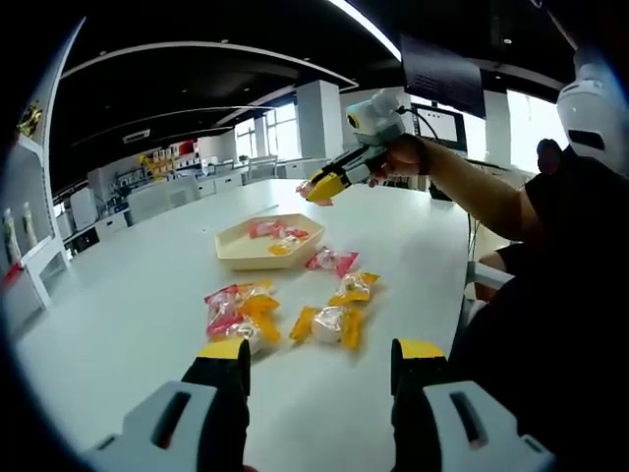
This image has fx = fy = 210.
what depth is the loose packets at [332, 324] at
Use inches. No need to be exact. Roughly 7 inches.
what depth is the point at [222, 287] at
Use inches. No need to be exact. Roughly 11 inches.
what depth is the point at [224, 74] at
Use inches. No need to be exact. Roughly 100 inches.
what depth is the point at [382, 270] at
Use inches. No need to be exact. Roughly 12 inches.
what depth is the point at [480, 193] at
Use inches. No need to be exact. Roughly 10 inches.
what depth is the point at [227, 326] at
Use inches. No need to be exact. Roughly 8 inches.
